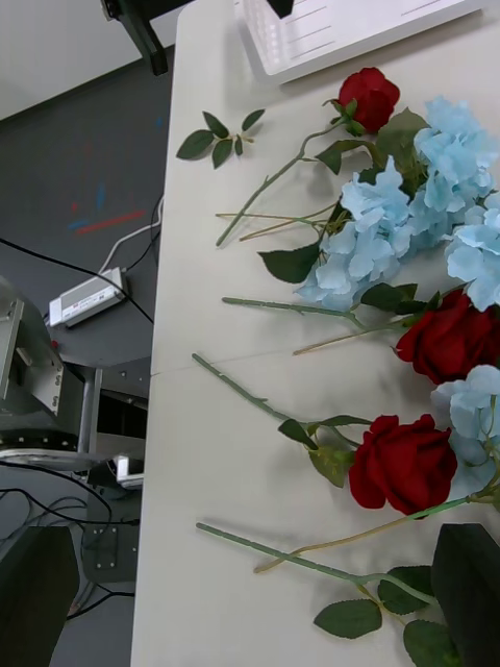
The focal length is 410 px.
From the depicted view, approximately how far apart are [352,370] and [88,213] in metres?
1.819

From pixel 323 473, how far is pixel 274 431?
0.070m

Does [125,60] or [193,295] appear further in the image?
[125,60]

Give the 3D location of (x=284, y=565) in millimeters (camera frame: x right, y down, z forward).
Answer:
(38, 218, 384)

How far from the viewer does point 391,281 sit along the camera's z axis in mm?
463

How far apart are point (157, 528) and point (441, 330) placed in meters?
0.352

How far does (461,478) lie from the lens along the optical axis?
1.182ft

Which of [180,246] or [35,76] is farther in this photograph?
[35,76]

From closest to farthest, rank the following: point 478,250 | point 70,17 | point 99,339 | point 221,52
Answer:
point 478,250 < point 221,52 < point 99,339 < point 70,17

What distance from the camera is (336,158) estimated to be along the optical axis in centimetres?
53.0

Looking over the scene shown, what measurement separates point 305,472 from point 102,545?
96.7 cm

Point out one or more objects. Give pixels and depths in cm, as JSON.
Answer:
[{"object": "leaf sprig", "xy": [218, 140], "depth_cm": 67.1}, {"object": "white table", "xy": [208, 490], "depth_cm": 44.0}, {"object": "white tray", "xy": [333, 38], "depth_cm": 66.8}]

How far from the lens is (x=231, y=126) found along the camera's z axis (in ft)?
2.222

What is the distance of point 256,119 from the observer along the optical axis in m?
0.644

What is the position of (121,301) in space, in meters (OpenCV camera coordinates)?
(-0.485, -0.131, 1.612)

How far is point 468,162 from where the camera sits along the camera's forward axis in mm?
395

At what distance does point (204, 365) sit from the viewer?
19.76 inches

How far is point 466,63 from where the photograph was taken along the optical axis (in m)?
0.556
